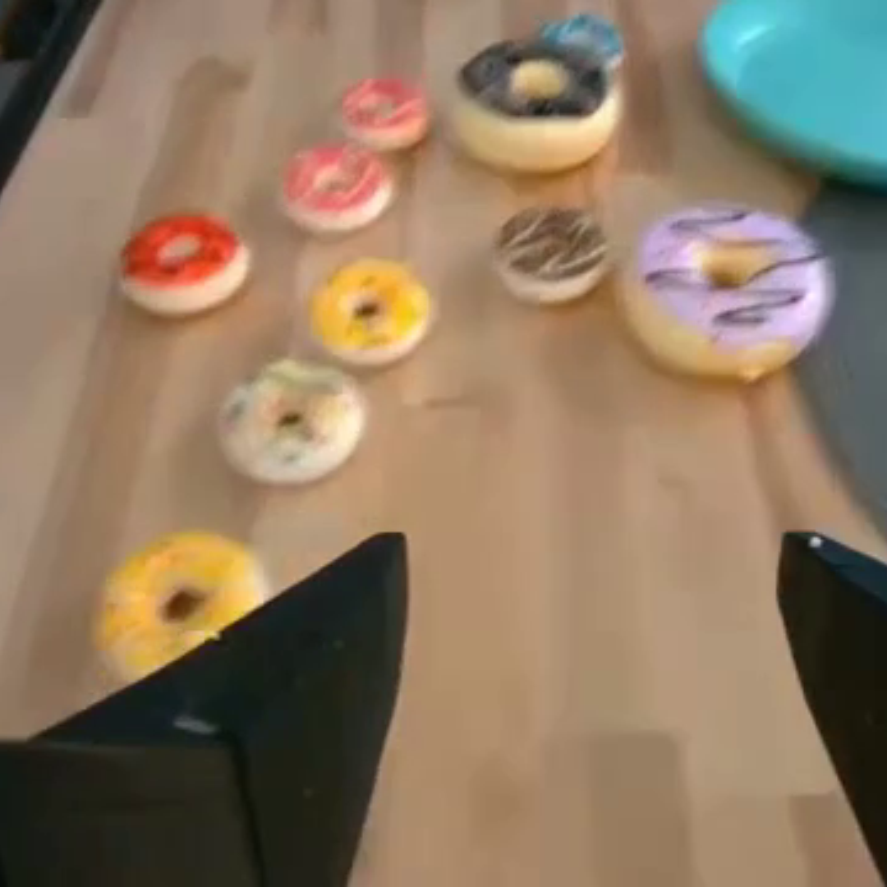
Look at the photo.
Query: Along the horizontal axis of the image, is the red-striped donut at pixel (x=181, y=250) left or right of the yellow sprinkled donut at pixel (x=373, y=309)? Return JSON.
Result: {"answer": "left"}
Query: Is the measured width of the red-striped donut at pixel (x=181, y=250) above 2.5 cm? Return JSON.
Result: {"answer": true}
